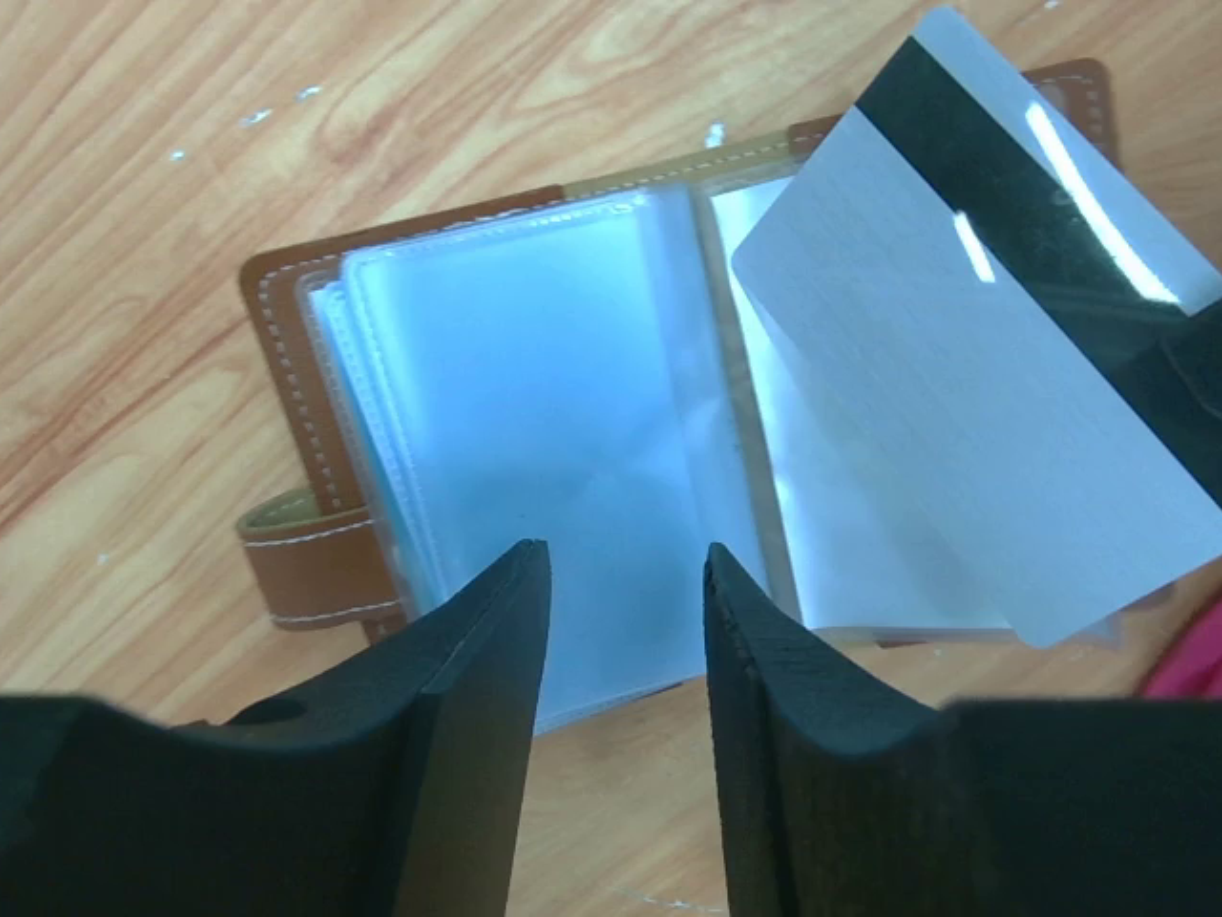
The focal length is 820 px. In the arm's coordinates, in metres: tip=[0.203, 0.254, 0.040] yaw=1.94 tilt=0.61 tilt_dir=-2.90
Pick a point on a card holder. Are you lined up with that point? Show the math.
Card holder: at (329, 572)
Spot straight below the gripper: (615, 538)
Offset right in the picture: about -0.056 m
Offset up in the picture: about -0.006 m
Picture right, in the arm's axes = (cos(yaw), sin(yaw)) = (cos(1.94), sin(1.94)) = (-0.361, 0.933)
Picture up, in the arm's axes = (-sin(yaw), cos(yaw)) = (-0.933, -0.361)
Move = offset right * picture right + offset up * picture up = -0.056 * (-0.361, 0.933) + (-0.006) * (-0.933, -0.361) = (0.026, -0.050) m
Target = tip + move = (0.203, 0.254) + (0.026, -0.050) = (0.229, 0.204) m
Distance to move = sqrt(0.026^2 + (-0.050)^2) = 0.056 m
Lined up (within 0.02 m)? 0.056 >= 0.02, so no
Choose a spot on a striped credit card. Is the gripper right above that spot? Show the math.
Striped credit card: at (970, 277)
Spot straight below the gripper: (615, 538)
Offset right in the picture: about 0.052 m
Offset up in the picture: about 0.052 m
Picture right, in the arm's axes = (cos(yaw), sin(yaw)) = (cos(1.94), sin(1.94)) = (-0.361, 0.933)
Picture up, in the arm's axes = (-sin(yaw), cos(yaw)) = (-0.933, -0.361)
Move = offset right * picture right + offset up * picture up = 0.052 * (-0.361, 0.933) + 0.052 * (-0.933, -0.361) = (-0.067, 0.030) m
Target = tip + move = (0.203, 0.254) + (-0.067, 0.030) = (0.136, 0.284) m
Distance to move = sqrt((-0.067)^2 + 0.030^2) = 0.073 m
Lined up (within 0.02 m)? 0.073 >= 0.02, so no
